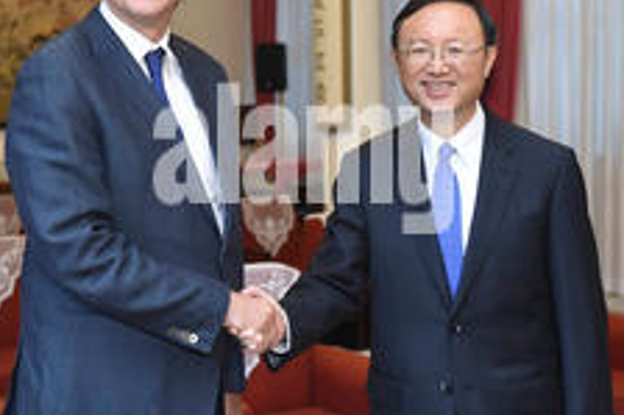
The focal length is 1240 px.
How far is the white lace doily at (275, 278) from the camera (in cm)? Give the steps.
Edges: (243, 266), (293, 285)
Physical size ~ 19.4 cm
Apparent size = sqrt((293 - 243)**2 + (285 - 266)**2) = 53 px
Depth = focal length * physical size / apparent size = 1240 * 19.4 / 53 = 453.9 cm
